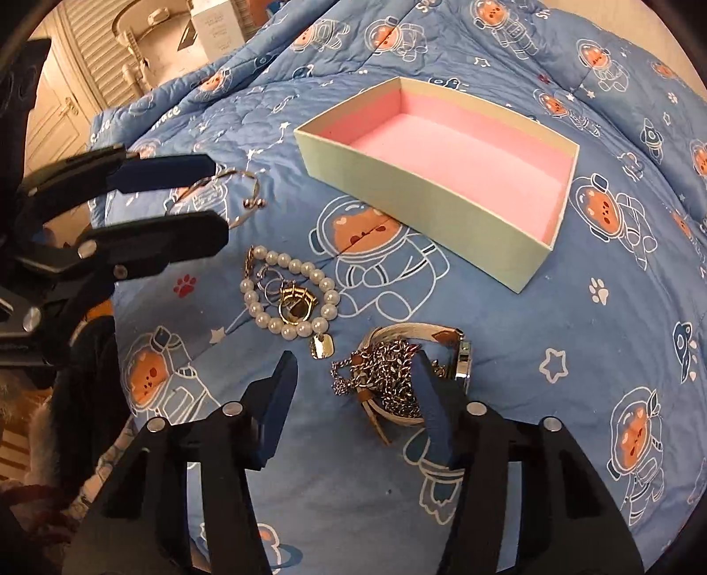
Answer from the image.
- Compared with the surface at x=149, y=162, is the surface at x=494, y=273 closer to the camera? (yes/no)
- No.
- How far is the surface at x=251, y=305 from where the picture was taken? Use m.
- Approx. 0.160 meters.
- So how far away from us is the surface at x=377, y=302 in this picture? Use m.
- Approx. 0.158 meters.
- Depth comparison between the surface at x=438, y=276 and the surface at x=276, y=218: which is farther?
- The surface at x=276, y=218.
- The surface at x=384, y=345 — depth? Use m.
- Approx. 0.137 meters.
